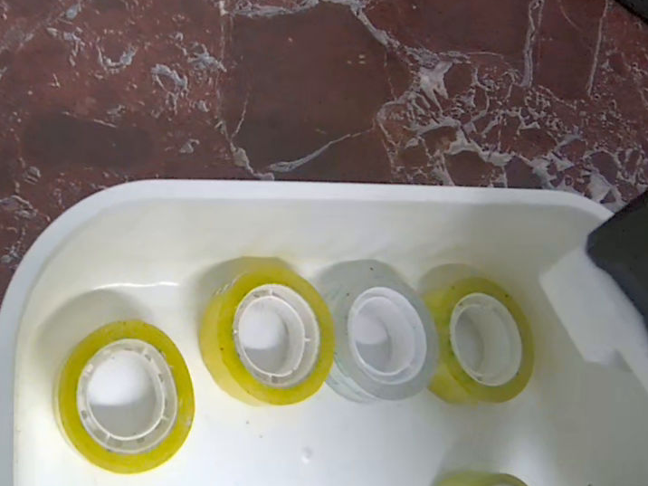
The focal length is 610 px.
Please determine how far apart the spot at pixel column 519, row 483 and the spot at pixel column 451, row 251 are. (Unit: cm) 9.0 centimetres
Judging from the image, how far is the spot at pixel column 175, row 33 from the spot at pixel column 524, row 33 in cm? 20.0 centimetres
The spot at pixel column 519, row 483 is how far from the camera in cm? 28.2 centimetres
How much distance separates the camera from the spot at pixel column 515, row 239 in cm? 27.6 centimetres
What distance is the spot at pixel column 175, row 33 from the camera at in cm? 26.5 centimetres
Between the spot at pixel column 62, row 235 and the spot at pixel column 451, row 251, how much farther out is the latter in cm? 12.8 centimetres
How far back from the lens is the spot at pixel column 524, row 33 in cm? 37.8 centimetres
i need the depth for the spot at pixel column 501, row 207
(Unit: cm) 24.9 centimetres
